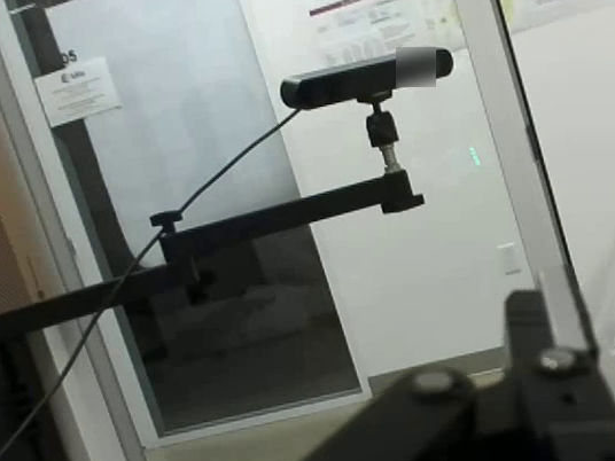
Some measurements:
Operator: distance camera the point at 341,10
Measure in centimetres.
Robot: approximately 331.7 centimetres
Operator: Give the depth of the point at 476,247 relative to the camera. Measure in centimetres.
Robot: approximately 338.1 centimetres
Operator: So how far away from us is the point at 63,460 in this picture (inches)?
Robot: approximately 80.4 inches
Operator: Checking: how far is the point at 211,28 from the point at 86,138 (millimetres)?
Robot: approximately 697 millimetres
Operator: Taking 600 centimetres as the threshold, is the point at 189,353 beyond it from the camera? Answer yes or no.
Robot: no
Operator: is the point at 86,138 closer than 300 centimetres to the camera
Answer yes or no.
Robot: no
